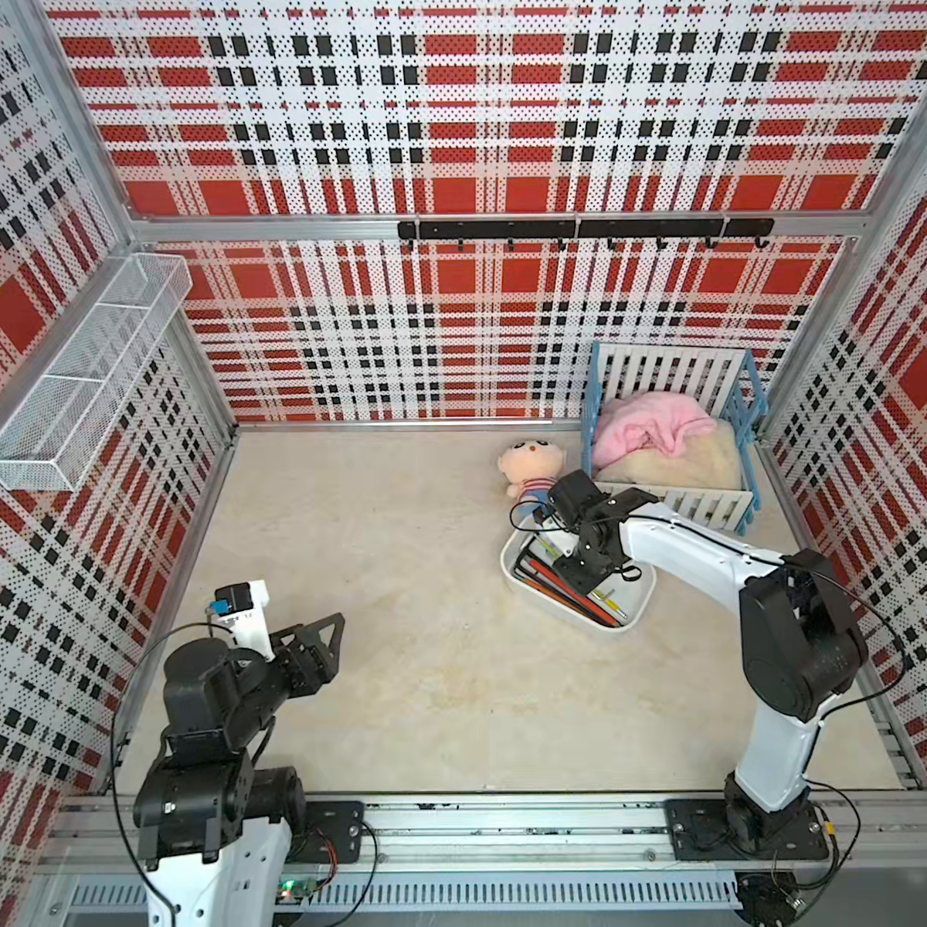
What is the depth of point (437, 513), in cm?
109.6
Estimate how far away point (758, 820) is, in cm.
64.6
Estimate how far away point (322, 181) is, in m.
0.875
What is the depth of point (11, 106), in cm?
70.2
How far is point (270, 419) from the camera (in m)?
1.274
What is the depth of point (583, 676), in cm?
89.0
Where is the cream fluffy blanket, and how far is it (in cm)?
(628, 426), 102.1 cm
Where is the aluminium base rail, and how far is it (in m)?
(368, 863), 0.723 m
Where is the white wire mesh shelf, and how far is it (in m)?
(49, 443), 0.695 m
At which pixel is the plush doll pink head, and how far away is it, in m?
(534, 460), 1.067 m
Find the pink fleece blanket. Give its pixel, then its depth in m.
(629, 420), 1.009 m
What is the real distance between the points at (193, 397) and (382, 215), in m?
0.551
